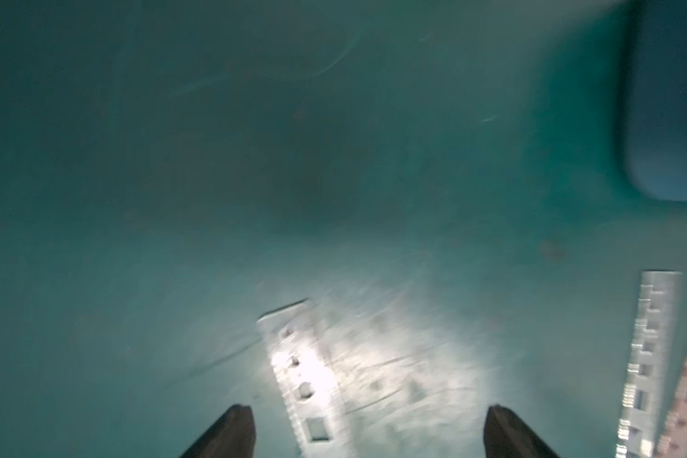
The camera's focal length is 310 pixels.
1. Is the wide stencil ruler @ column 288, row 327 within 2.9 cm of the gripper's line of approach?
Nope
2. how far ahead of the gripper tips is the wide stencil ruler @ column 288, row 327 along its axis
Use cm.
8.5
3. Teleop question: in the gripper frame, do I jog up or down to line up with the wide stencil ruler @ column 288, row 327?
down
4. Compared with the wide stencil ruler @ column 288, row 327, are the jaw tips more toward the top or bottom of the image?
Bottom
